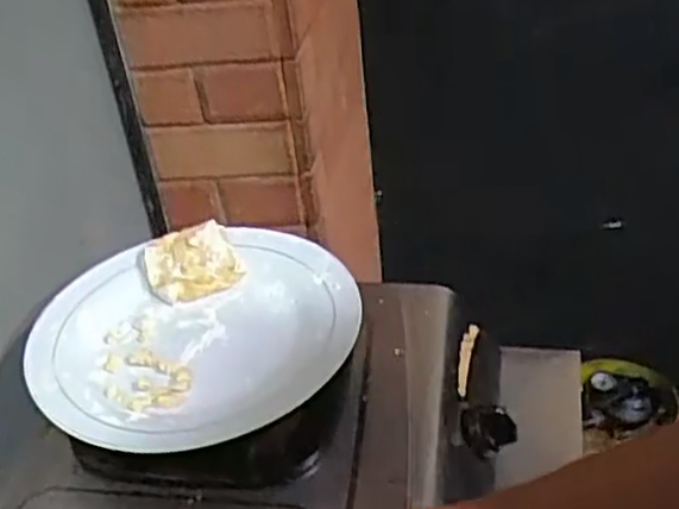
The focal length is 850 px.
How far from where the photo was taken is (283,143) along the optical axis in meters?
0.956

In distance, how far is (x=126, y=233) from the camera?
3.181ft

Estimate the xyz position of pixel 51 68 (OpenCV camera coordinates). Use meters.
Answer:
(-0.291, -0.188, 0.854)

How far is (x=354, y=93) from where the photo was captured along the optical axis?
1226 mm

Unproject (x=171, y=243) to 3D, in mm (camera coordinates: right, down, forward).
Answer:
(-148, -10, 750)

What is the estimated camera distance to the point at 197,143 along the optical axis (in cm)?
95.2

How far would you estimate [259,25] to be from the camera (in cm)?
86.5

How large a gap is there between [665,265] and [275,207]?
853 millimetres

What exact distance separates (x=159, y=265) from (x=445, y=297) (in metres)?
0.253

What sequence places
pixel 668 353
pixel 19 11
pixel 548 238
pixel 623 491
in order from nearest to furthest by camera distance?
1. pixel 623 491
2. pixel 19 11
3. pixel 548 238
4. pixel 668 353

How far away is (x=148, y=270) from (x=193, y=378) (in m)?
0.140

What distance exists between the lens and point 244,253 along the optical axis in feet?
2.444

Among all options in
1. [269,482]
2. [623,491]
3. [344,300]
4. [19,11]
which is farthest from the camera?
[19,11]

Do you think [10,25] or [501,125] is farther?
[501,125]

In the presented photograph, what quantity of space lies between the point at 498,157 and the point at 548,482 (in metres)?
1.141

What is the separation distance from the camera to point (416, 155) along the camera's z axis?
133.8 centimetres

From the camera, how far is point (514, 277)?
5.108 ft

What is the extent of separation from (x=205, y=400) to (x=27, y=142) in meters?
0.421

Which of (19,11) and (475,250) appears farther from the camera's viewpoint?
(475,250)

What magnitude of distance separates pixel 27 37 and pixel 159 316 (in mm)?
329

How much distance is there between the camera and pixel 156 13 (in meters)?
0.870

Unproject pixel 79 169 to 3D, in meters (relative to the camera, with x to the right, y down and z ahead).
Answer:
(-0.284, -0.093, 0.923)

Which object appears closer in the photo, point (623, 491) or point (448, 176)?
point (623, 491)
